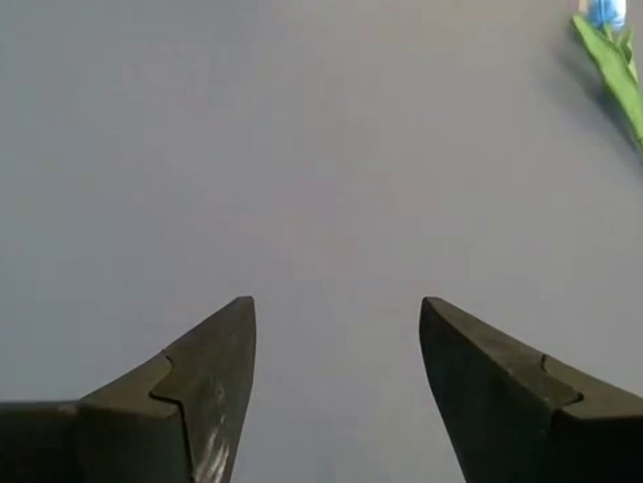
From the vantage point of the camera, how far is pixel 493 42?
0.353 m

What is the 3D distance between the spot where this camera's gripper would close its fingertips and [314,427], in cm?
11.6

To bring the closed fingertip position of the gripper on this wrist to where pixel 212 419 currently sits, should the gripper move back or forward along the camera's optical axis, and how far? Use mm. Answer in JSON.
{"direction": "back", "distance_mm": 39}

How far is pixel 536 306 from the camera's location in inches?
9.21

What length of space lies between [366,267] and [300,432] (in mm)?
94

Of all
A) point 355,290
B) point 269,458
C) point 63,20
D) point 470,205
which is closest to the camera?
point 269,458

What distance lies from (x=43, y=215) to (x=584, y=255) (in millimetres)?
330

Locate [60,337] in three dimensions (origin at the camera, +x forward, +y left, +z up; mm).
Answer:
(227, 142, -52)

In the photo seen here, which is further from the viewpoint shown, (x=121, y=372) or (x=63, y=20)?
(x=63, y=20)

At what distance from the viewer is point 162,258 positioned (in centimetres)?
25.2

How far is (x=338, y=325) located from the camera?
22.9 centimetres

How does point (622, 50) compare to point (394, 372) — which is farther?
point (622, 50)

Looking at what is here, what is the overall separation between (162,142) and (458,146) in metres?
0.205

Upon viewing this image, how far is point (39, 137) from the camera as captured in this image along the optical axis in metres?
0.308

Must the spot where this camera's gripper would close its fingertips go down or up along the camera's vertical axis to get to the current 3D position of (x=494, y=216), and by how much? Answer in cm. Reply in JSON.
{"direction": "up", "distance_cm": 3.4}

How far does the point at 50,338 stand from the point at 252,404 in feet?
0.389

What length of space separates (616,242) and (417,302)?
0.123m

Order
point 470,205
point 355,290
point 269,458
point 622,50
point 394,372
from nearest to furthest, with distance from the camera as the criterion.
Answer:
point 269,458, point 394,372, point 355,290, point 470,205, point 622,50

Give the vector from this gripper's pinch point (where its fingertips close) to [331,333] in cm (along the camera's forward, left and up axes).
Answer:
(11.8, 0.0, -2.9)

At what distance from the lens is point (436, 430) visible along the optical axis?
202mm

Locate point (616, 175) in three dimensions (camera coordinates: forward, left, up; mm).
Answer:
(280, -185, 42)

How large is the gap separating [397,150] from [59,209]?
0.226 m

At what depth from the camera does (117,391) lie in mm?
60

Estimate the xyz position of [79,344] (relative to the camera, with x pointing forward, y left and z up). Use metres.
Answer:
(0.225, 0.130, -0.055)

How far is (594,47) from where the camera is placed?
0.317 metres

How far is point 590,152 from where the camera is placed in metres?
0.290
